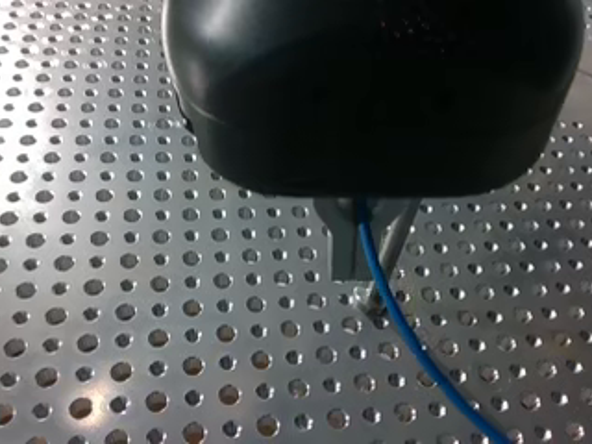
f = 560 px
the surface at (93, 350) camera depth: 23.5 centimeters.
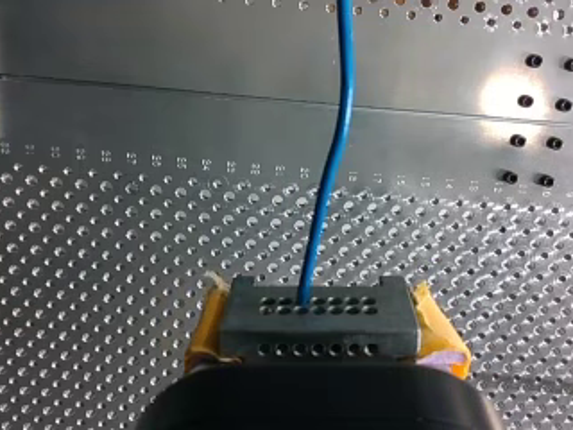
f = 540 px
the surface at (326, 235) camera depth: 45.6 centimeters.
